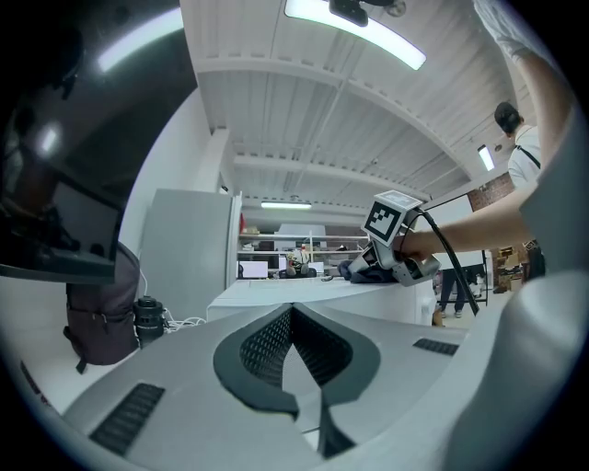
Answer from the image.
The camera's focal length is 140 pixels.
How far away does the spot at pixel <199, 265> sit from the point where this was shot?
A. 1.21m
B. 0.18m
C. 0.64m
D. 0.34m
C
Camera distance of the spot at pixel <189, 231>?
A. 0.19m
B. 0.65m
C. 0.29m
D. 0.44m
B
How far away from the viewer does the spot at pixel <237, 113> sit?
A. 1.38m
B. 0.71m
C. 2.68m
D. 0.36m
A
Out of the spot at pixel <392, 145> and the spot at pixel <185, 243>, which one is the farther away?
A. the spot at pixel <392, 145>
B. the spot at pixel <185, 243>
A
